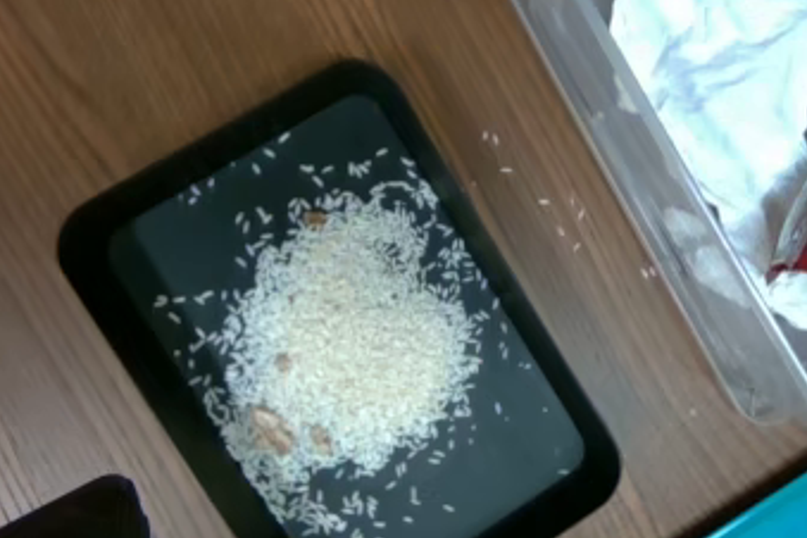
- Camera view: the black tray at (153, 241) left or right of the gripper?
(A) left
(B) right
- (A) left
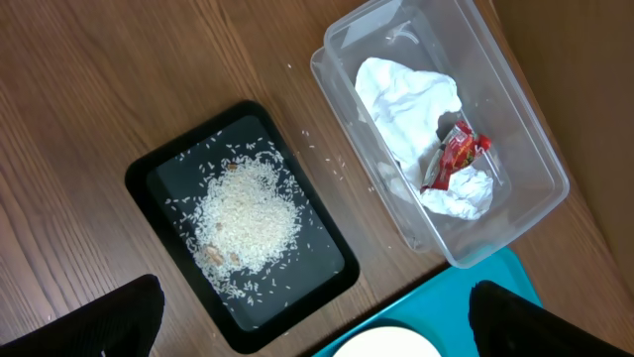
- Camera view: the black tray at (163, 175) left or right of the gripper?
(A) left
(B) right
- (A) left
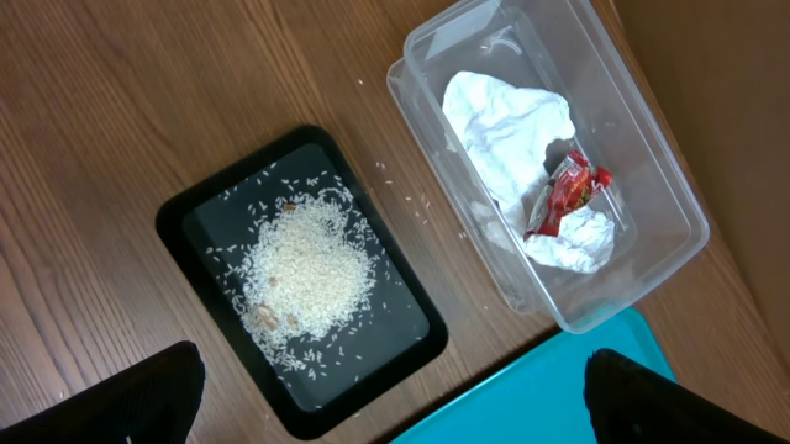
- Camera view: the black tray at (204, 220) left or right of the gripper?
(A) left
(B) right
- (A) left
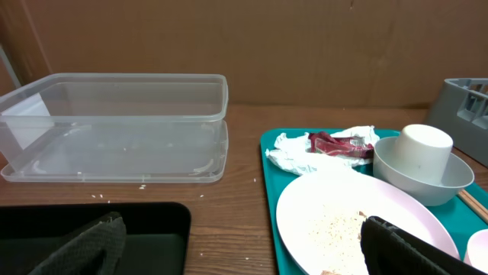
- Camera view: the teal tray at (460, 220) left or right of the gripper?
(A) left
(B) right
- (B) right
